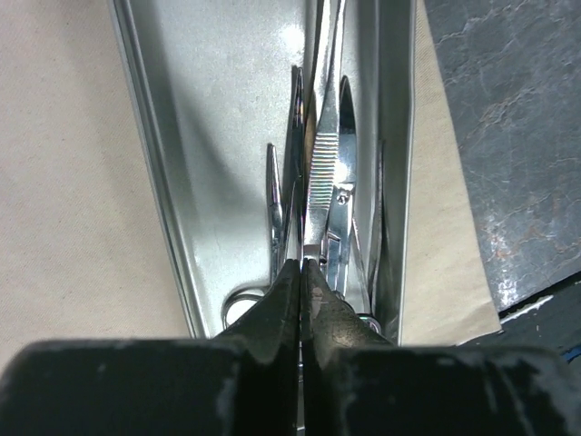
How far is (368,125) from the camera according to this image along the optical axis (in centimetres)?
16.0

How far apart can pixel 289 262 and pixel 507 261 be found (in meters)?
0.141

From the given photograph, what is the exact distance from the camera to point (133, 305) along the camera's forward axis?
17.1 cm

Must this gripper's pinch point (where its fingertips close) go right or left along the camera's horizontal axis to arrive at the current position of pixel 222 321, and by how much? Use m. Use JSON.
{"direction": "left", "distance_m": 0.035}

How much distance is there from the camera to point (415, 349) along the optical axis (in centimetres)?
3.4

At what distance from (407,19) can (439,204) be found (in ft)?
0.269

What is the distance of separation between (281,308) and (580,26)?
180 mm

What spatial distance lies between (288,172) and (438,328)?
12.8 cm

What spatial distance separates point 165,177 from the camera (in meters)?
0.152

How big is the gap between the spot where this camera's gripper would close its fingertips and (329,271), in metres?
0.025

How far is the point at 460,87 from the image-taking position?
16.4 centimetres

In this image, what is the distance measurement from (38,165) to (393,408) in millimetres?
150

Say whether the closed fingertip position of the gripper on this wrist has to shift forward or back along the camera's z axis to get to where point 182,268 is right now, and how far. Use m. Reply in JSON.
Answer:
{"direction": "forward", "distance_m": 0.019}

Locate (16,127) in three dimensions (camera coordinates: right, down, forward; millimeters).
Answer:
(-92, -30, 135)

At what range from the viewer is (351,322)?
8.8 centimetres

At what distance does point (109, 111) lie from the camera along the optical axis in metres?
0.138

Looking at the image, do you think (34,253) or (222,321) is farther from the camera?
(222,321)

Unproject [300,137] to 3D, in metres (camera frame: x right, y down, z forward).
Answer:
(0.004, -0.032, 0.155)

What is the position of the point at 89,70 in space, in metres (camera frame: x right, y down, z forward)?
(-0.066, -0.049, 0.132)

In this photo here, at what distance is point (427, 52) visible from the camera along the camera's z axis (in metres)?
0.151

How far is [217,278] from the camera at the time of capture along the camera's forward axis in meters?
0.175

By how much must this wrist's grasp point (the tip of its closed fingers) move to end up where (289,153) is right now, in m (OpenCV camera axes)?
(-0.004, -0.045, 0.008)

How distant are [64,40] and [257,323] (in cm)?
11.0

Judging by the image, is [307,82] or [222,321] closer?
[307,82]

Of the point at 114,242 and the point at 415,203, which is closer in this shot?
the point at 114,242
